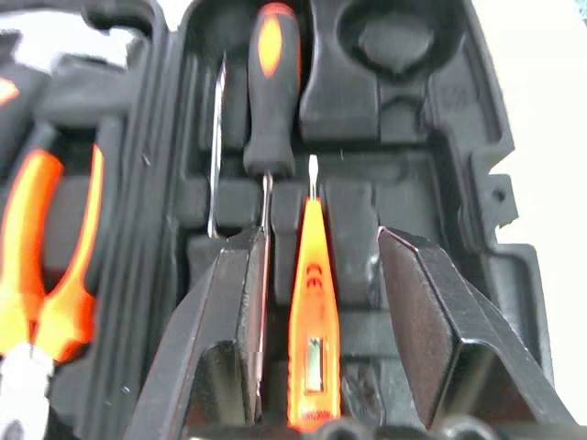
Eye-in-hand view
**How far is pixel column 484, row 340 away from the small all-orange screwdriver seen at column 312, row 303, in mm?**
about 70 millimetres

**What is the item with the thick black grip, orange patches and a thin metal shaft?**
A screwdriver

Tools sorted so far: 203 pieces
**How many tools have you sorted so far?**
203 pieces

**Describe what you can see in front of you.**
An open black tool case holds a black-and-orange screwdriver, a slim orange screwdriver-like tool, a thin metal piece and an orange-handled hand tool, with my open gripper jaws in the foreground.

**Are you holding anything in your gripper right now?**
No, my jaws are open and not holding anything.

